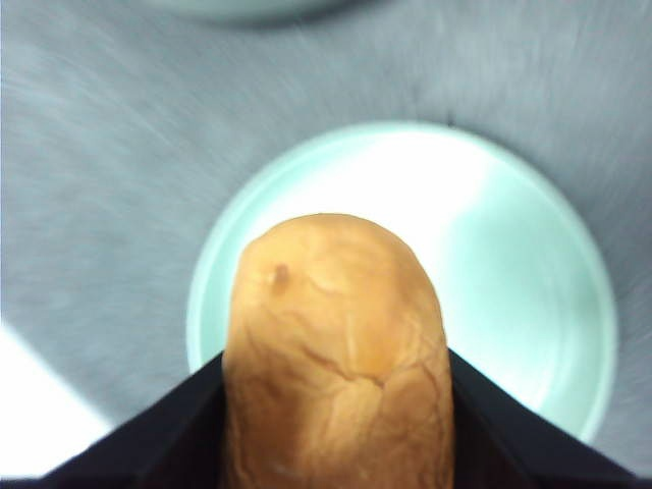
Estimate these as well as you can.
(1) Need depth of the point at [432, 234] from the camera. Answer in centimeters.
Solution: 24.0 cm
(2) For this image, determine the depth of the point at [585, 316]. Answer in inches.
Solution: 8.6 in
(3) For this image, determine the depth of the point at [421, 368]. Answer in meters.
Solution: 0.085 m
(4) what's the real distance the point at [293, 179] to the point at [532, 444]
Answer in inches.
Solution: 7.4 in
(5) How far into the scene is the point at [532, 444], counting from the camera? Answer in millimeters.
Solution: 68 mm
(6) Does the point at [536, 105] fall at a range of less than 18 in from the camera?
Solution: yes
